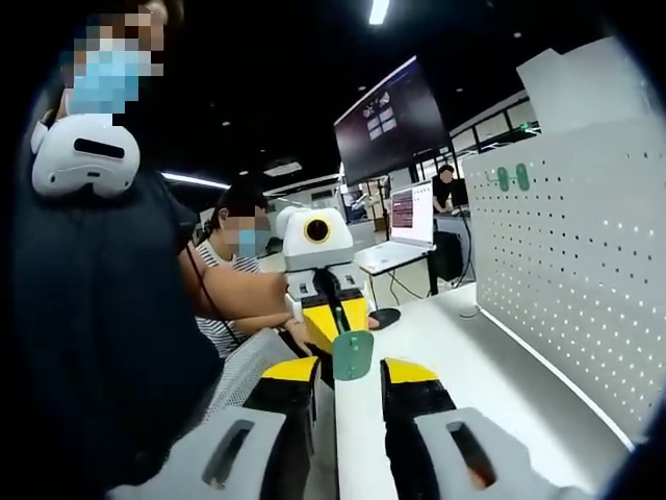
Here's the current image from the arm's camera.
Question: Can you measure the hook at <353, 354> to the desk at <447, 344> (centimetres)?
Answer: It's about 37.8cm.

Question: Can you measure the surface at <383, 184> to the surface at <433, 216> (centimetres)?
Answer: It's about 388.9cm.

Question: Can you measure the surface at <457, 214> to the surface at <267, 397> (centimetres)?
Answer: It's about 280.9cm.

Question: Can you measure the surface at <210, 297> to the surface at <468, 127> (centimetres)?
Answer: It's about 502.6cm.

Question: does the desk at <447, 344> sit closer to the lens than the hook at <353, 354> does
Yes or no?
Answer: No.

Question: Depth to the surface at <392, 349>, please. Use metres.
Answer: The depth is 0.446m.

